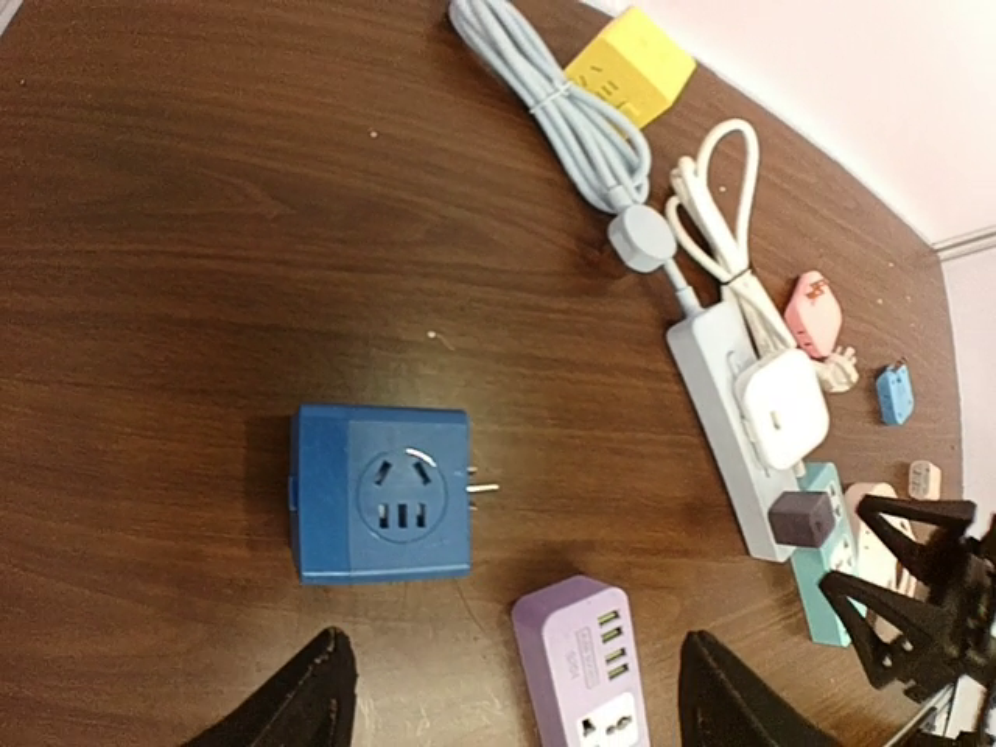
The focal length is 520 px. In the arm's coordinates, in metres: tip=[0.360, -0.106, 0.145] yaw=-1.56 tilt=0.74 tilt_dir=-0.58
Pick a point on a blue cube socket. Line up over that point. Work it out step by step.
Blue cube socket: pixel (380, 494)
Spot straight below the gripper: (407, 584)
Offset right in the image ≈ -0.010 m
Offset up in the image ≈ 0.031 m
Image right, in the arm's axes = (cos(yaw), sin(yaw)) = (cos(-1.56), sin(-1.56)) = (0.011, -1.000)
Image up, in the arm's axes = (-sin(yaw), cos(yaw)) = (1.000, 0.011)
Move = offset right × image right + offset up × image up = -0.010 × (0.011, -1.000) + 0.031 × (1.000, 0.011) = (0.031, 0.010) m
New position = tip + move = (0.360, -0.106) + (0.031, 0.010) = (0.391, -0.096) m
Length of the move = √(0.031² + 0.010²) = 0.033 m
Already lined up (within 0.02 m)? 0.033 ≥ 0.02, so no
